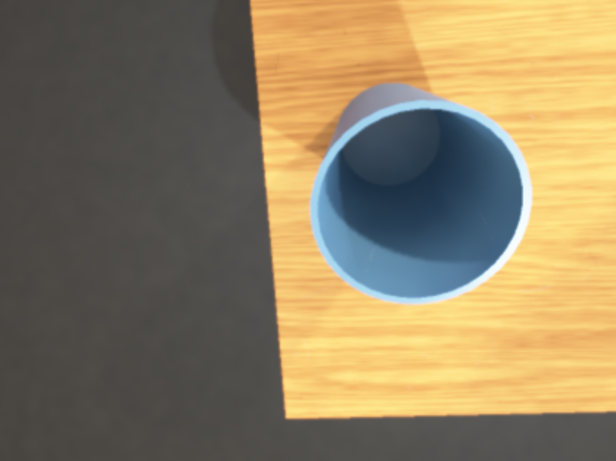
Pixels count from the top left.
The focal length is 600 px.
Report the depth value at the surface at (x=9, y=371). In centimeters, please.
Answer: Depth: 41.7 cm.
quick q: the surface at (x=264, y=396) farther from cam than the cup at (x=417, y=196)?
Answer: Yes.
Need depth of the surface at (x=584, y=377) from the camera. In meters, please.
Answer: Close to 0.409 m.
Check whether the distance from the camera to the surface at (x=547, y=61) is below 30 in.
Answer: Yes.
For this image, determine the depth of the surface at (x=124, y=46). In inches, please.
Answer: Around 12.8 in.
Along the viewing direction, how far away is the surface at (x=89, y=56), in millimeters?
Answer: Depth: 328 mm.
